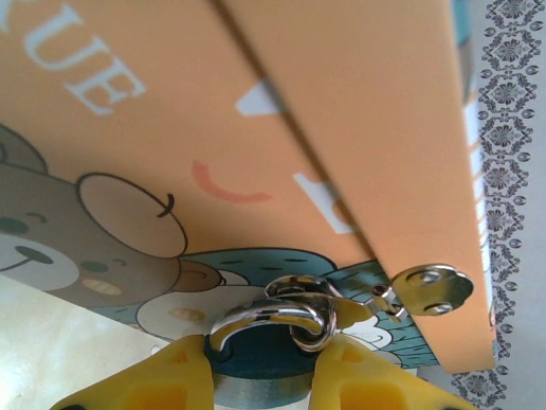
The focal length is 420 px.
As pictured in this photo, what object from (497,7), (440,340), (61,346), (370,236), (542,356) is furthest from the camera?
(497,7)

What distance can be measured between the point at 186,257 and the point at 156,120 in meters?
0.031

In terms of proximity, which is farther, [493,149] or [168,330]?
[493,149]

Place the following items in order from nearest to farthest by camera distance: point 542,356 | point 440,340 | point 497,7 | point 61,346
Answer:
point 440,340 → point 61,346 → point 542,356 → point 497,7

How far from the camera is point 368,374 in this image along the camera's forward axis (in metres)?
0.074

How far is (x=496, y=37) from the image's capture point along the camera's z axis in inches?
23.69

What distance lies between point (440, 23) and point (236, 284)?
0.054m

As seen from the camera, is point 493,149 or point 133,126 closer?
point 133,126

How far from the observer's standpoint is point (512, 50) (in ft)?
1.942

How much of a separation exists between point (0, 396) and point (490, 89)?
0.663m

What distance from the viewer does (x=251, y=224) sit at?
5.7 centimetres

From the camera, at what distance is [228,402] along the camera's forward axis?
0.252ft

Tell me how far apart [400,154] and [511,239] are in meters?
0.630

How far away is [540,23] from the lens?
0.576 meters

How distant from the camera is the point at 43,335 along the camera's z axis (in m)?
0.125

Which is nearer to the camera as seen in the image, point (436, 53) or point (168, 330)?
point (436, 53)

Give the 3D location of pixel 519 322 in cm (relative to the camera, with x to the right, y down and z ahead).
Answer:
(33.8, 16.2, 57.7)

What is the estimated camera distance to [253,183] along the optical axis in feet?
0.160

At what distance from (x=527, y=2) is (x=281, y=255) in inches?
27.09

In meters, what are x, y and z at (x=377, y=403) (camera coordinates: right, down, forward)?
(0.018, 0.034, 0.072)

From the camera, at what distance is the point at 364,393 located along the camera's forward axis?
0.072m

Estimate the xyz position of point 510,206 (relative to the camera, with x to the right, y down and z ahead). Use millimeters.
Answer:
(330, 2, 587)
